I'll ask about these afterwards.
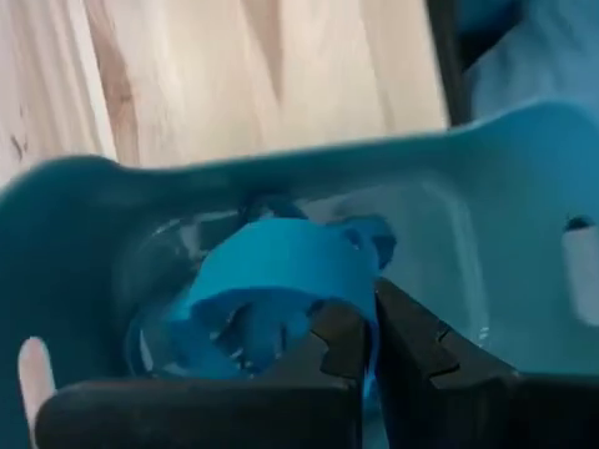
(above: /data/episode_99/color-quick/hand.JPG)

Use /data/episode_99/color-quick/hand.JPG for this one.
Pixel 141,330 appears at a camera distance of 25 cm.
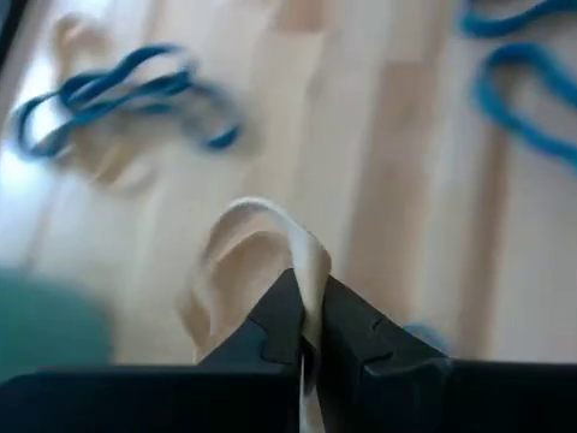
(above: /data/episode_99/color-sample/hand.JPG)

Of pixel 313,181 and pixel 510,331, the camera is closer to pixel 510,331.
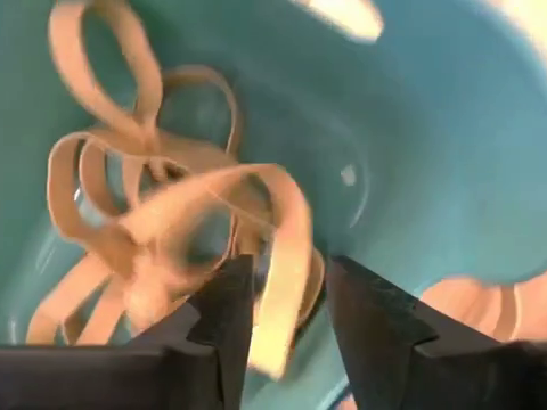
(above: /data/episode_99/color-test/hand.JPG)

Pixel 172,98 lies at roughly 19 cm from the camera.
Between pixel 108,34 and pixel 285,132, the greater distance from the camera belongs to pixel 285,132.
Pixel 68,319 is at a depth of 21 cm.
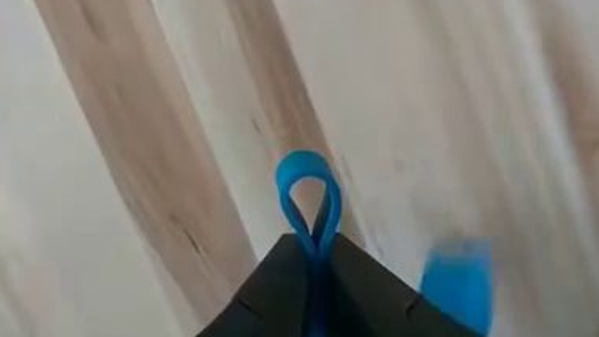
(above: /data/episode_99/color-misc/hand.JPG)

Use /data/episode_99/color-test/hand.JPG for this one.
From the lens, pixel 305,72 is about 17 cm away.
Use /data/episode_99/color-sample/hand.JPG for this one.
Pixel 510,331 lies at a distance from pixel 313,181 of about 14 cm.
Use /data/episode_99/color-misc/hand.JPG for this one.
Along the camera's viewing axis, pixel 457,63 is 20 cm out.
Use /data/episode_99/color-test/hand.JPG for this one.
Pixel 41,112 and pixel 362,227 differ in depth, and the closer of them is pixel 41,112.
